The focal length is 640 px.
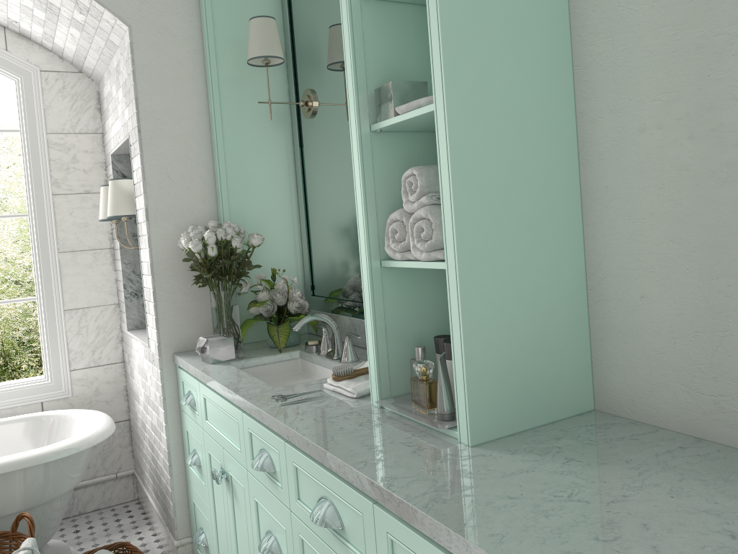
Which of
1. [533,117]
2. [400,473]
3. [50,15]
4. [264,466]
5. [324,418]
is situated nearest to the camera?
[400,473]

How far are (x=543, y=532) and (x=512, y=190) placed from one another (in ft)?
2.73

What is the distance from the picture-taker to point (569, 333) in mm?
1744

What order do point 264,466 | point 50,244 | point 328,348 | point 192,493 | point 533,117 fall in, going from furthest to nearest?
point 50,244 > point 192,493 > point 328,348 > point 264,466 > point 533,117

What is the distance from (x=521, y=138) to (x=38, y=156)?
3.37 meters

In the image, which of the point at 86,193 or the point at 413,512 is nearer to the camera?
the point at 413,512

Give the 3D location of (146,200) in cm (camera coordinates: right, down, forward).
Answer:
(-109, -24, 312)

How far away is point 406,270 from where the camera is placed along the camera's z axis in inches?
79.5

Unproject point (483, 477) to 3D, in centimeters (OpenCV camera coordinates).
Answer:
(25, 49, 139)

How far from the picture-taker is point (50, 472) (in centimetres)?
310

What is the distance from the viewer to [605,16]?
64.8 inches

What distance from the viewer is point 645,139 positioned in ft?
5.17

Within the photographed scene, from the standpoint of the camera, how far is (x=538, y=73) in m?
1.69

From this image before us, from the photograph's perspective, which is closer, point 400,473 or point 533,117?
point 400,473

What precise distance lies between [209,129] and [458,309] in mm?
2132

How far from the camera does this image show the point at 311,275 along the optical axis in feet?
11.2

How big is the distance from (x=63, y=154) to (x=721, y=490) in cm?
397

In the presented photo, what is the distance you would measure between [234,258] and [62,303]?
170 centimetres

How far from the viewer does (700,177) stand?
1.46 metres

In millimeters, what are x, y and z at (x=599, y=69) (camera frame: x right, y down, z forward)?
(606, -473, 1674)

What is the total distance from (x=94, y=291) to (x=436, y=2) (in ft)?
10.9

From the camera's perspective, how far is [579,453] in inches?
58.5
